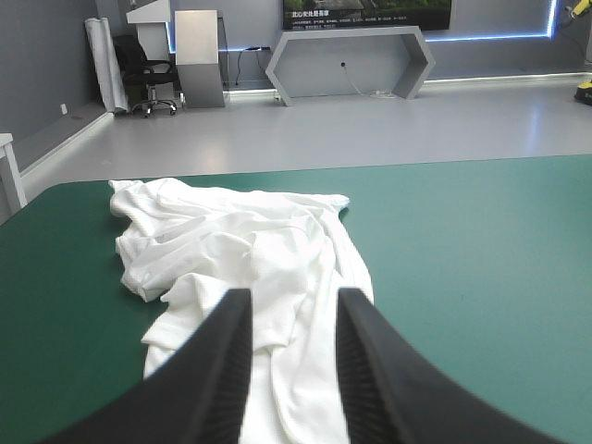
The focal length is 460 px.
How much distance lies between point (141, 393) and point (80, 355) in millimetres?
315

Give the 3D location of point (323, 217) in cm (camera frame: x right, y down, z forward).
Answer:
(3.5, 2.1, 51.2)

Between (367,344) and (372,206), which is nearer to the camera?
(367,344)

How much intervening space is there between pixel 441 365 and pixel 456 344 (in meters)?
0.026

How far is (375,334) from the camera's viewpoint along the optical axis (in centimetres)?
9.1

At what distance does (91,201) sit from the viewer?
0.636 m

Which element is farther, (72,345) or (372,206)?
(372,206)

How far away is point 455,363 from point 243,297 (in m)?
0.258

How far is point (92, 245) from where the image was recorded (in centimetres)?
51.0

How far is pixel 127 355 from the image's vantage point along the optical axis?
0.340 m

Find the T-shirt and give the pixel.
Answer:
[267,277]

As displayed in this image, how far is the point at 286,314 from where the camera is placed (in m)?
0.354

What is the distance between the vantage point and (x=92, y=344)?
35.4cm

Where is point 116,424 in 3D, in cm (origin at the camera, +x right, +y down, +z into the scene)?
(-2.4, 3.0, 6.2)

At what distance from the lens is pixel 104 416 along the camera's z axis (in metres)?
0.065

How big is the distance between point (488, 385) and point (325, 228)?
0.774 ft

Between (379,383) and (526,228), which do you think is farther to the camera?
(526,228)

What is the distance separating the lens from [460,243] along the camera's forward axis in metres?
0.472
